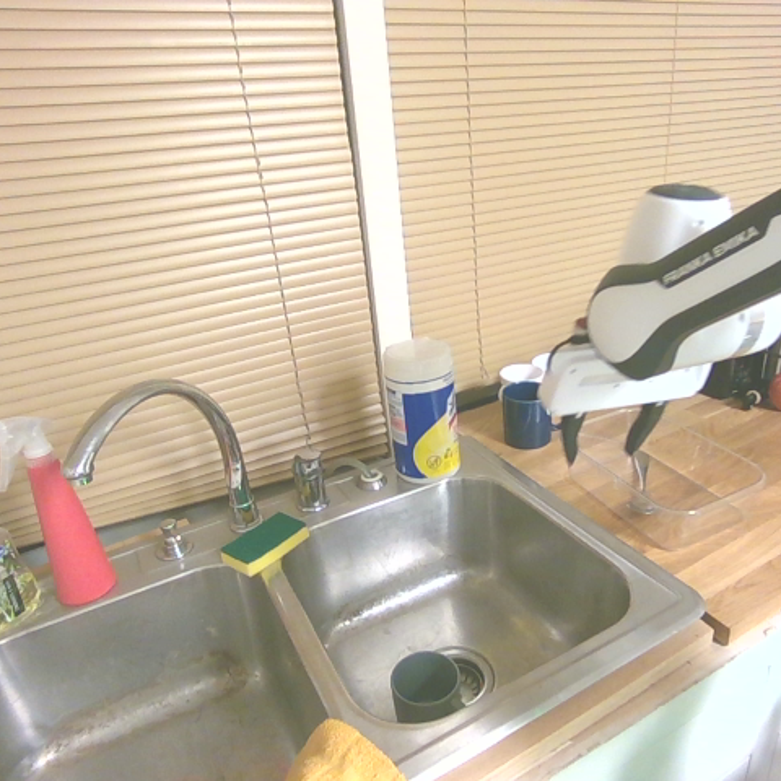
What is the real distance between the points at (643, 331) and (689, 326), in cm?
3.9
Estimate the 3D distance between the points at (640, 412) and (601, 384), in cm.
10.8
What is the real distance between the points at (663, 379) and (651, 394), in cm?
2.2
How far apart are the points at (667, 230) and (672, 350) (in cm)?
14.4
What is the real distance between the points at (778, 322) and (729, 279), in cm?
14.0
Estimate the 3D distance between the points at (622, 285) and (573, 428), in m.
0.258
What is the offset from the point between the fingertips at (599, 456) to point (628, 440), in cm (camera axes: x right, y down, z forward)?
3.8, -2.0, 0.5
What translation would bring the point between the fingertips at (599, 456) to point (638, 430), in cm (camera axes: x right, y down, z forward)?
4.3, -3.4, -2.0
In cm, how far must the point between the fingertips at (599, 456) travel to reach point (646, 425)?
7.1
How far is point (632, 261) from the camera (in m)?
0.624
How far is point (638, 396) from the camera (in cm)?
73.6
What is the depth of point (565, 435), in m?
0.778
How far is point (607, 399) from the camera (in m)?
0.726
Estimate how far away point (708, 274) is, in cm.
46.1
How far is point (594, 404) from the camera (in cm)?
72.5
